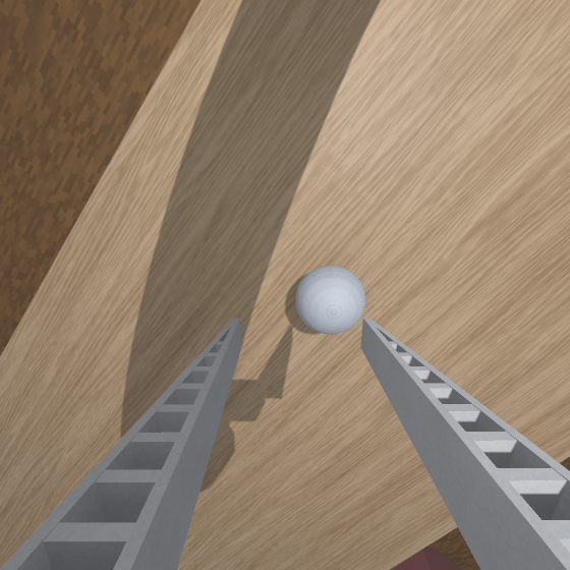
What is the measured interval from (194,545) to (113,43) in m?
1.43

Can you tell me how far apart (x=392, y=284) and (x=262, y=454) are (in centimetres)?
28.3

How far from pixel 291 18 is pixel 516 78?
201 mm

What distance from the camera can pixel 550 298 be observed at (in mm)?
272

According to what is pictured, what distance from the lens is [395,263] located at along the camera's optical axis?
0.890 feet

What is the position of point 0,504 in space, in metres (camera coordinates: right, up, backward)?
(-0.450, -0.347, -0.407)

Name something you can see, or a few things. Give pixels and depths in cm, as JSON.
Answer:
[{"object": "ball", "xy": [330, 299], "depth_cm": 21.8}]

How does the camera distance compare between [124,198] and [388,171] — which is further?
[124,198]

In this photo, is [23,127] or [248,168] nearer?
[248,168]

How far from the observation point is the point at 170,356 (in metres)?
0.32

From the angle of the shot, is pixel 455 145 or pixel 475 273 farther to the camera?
pixel 475 273

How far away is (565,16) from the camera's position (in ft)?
0.69

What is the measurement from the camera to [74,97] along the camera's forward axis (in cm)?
95.8

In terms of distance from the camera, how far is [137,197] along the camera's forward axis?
26.8 centimetres

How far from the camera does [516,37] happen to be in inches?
8.48

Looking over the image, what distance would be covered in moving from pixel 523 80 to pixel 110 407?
1.865ft

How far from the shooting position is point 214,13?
223 mm

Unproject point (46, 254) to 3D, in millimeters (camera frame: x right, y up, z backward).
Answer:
(-1048, 132, -1132)
